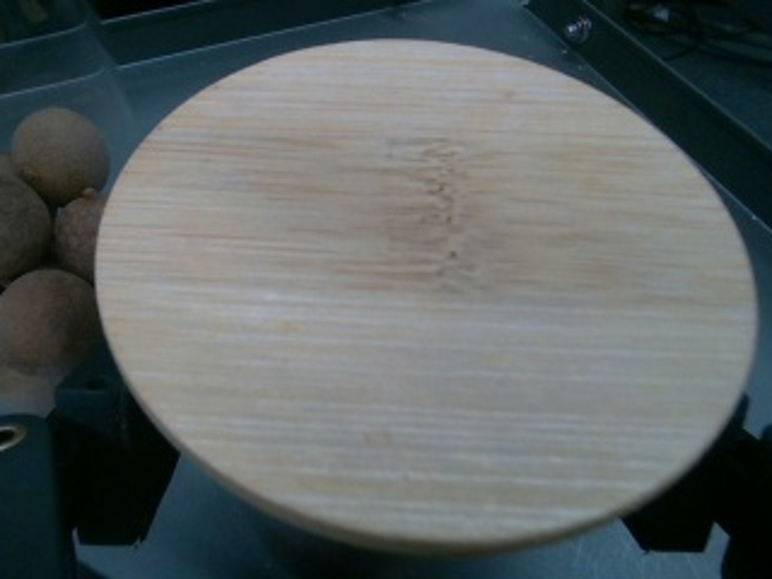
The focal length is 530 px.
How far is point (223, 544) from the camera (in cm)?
11.7
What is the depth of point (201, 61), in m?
0.220
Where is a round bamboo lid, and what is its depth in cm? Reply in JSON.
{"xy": [430, 283], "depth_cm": 6.2}
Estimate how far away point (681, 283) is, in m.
0.063
